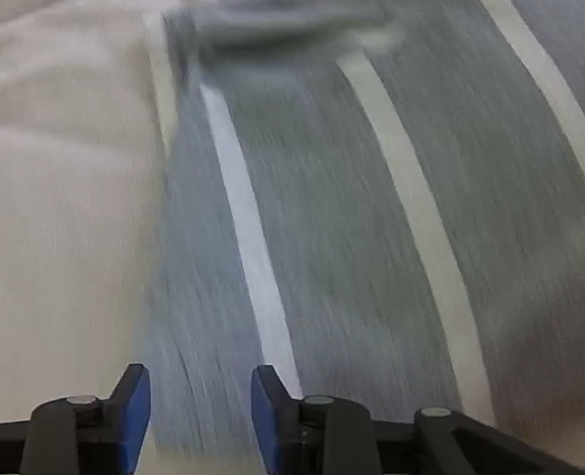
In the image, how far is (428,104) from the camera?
237mm

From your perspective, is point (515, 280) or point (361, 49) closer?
point (515, 280)

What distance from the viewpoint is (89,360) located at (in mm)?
246

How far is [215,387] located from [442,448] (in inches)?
6.50

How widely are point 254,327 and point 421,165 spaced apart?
0.103 metres

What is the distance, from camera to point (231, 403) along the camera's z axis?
22.7cm

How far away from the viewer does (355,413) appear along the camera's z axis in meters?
0.098

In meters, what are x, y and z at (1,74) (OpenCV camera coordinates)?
(-0.189, -0.112, 0.308)

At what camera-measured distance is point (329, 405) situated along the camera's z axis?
0.101 metres

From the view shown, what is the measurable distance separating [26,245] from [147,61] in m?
0.125

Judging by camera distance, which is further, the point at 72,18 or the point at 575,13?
the point at 72,18

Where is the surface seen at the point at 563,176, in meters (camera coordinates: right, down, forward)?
(0.116, -0.026, 0.207)

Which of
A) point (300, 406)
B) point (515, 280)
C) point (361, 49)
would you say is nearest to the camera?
point (300, 406)

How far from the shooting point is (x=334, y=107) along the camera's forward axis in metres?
0.253

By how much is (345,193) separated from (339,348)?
0.225 ft

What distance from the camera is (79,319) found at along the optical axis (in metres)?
0.253

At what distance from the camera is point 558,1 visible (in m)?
0.220

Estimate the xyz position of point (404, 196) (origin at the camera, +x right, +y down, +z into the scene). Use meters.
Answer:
(0.049, -0.018, 0.232)

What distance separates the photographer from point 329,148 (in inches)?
9.80

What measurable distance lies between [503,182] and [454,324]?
63 mm

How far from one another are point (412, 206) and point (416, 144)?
0.029m

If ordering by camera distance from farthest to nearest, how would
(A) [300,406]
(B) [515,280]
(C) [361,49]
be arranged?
(C) [361,49], (B) [515,280], (A) [300,406]

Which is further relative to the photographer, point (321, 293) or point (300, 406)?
point (321, 293)
